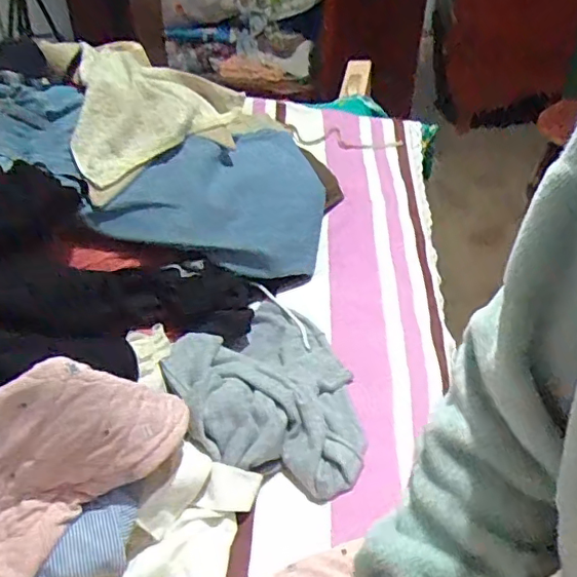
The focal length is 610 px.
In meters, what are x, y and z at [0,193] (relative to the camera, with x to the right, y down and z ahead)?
(-0.337, -0.111, 0.711)

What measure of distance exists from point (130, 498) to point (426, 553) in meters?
0.356

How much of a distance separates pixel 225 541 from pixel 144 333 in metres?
0.270

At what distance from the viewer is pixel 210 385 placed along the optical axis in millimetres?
704

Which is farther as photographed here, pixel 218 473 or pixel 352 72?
pixel 352 72

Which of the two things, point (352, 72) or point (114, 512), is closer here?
point (114, 512)

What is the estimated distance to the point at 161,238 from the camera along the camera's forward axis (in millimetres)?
820

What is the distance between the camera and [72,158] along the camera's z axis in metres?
0.799

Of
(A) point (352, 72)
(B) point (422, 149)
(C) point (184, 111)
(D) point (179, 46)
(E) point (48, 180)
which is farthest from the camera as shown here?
(D) point (179, 46)

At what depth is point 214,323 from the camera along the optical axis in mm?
822

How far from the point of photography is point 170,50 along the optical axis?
2.220 m

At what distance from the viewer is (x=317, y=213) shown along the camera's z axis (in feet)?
3.440

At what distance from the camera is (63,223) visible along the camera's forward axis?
0.749 meters

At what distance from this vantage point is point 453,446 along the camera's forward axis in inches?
13.36

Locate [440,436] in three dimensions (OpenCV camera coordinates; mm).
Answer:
(88, 85, 349)

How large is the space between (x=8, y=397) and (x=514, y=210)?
2.498m

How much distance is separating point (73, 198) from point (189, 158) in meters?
0.184

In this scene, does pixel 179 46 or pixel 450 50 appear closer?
pixel 179 46

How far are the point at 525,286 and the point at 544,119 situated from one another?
2.450 metres

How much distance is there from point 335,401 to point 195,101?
51.6 centimetres

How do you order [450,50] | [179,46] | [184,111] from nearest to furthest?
[184,111] < [179,46] < [450,50]

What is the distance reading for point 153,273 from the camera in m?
0.820

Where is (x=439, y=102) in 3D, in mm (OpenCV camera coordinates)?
(670, -824, 2688)
